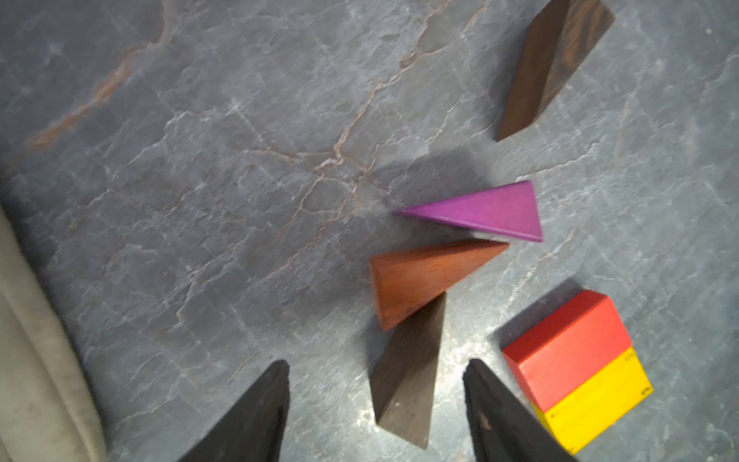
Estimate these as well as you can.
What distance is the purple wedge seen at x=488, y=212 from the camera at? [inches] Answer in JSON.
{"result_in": 4.3}
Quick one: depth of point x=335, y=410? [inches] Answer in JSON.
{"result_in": 5.3}
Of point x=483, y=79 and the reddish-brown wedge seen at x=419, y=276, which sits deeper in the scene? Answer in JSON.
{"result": "point x=483, y=79"}
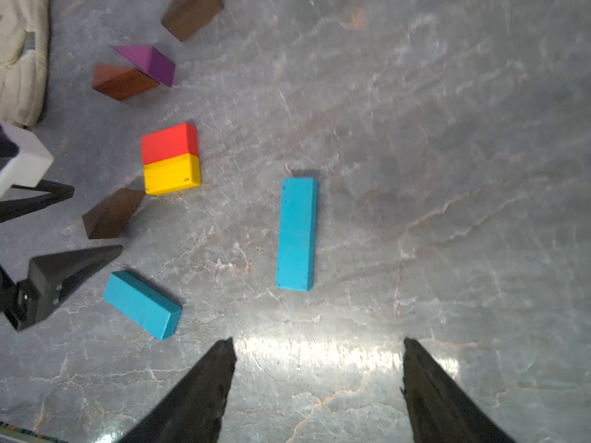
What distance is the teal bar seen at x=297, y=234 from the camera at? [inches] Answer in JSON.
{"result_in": 8.4}
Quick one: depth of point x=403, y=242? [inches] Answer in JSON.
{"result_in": 7.8}
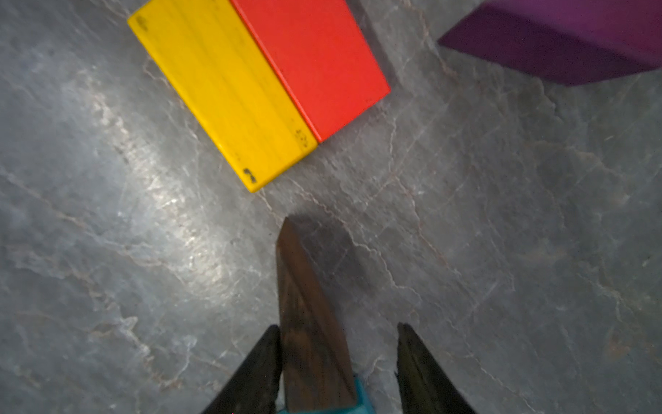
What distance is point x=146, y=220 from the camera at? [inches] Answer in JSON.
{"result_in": 3.8}
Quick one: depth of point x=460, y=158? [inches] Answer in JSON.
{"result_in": 4.1}
